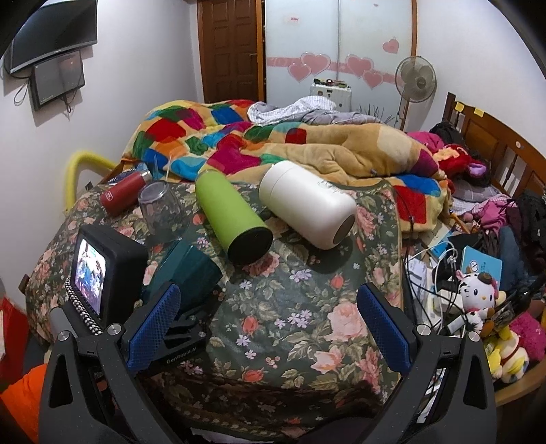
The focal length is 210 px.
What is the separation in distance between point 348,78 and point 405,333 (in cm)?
219.6

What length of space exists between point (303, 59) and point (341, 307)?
212.2 centimetres

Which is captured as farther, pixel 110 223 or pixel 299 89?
pixel 299 89

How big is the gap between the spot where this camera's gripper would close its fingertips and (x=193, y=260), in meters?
0.112

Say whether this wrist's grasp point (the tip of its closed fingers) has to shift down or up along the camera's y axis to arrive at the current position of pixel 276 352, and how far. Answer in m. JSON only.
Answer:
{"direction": "down", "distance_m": 0.102}

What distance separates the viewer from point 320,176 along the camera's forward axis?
0.594 meters

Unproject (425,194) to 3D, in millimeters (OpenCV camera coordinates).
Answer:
(470, -92, 488)

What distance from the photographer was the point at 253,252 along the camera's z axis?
272mm

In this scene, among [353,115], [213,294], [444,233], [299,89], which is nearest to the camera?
[213,294]

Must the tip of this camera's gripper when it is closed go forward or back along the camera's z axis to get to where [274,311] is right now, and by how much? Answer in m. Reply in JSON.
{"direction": "forward", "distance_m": 0.107}

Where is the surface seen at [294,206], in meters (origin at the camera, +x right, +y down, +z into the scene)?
(0.036, -0.025, 0.272)

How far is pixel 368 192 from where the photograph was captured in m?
0.447

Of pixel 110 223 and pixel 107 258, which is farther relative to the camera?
pixel 110 223

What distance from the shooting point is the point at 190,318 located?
191 mm

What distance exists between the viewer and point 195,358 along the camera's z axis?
196 millimetres

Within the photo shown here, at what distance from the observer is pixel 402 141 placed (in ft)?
1.755

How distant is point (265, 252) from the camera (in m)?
0.285

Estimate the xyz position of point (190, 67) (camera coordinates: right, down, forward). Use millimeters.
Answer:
(-978, -2044, 2023)

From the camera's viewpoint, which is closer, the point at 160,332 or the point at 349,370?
the point at 160,332

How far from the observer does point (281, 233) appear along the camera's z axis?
319 millimetres

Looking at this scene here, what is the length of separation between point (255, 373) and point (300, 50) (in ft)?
7.308

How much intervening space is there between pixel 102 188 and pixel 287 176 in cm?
71.9

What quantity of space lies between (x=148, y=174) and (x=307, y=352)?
43.3cm

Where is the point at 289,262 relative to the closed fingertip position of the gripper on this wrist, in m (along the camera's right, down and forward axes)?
(0.031, 0.013, 0.154)

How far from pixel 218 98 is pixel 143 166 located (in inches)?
92.13

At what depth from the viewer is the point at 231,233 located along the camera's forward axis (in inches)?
9.75

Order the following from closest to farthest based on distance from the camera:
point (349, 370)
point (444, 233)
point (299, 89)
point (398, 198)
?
point (349, 370) < point (398, 198) < point (444, 233) < point (299, 89)
